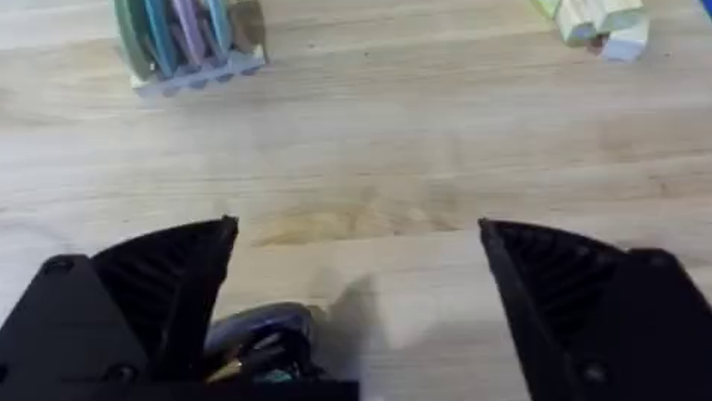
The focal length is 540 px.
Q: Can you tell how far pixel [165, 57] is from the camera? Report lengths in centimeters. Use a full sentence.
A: Along the camera's viewing axis, pixel [165, 57] is 44.6 cm out.
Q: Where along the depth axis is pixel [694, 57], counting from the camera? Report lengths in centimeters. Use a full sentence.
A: Measured from the camera, pixel [694, 57] is 47.8 cm away.
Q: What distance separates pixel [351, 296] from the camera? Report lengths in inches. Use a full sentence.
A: The distance from the camera to pixel [351, 296] is 17.2 in.
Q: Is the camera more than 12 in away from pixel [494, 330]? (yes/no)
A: Yes.
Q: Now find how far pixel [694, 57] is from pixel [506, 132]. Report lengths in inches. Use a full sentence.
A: Measured point to point, pixel [506, 132] and pixel [694, 57] are 7.2 in apart.
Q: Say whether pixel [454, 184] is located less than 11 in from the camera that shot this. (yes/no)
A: No.
